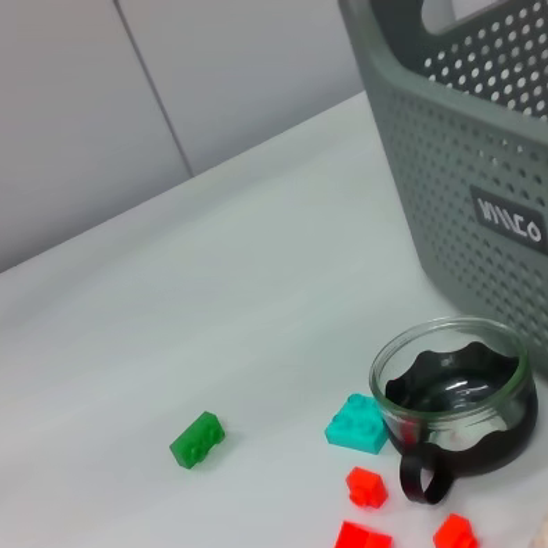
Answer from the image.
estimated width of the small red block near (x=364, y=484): 17 mm
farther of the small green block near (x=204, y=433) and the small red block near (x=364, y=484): the small green block
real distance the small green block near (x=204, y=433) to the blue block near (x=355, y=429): 89 mm
